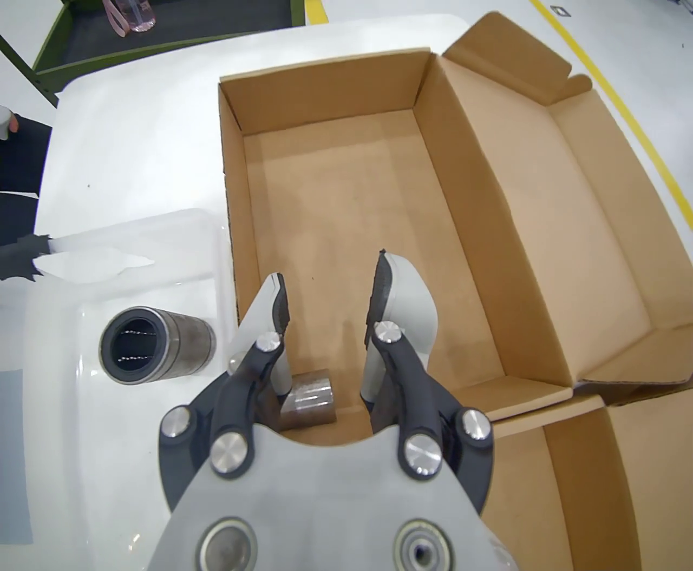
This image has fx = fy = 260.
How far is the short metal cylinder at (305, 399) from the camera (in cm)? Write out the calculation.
Actual size ≈ 3.7 cm
Opposite edges: (302, 374), (309, 426)
Size in the image = sqrt((309 - 302)^2 + (426 - 374)^2) = 52 px
Depth = focal length * actual size / size in the image = 260 * 3.7 / 52 = 18.5 cm
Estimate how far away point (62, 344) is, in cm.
22.7
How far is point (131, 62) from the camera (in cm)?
32.7
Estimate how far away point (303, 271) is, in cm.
24.4
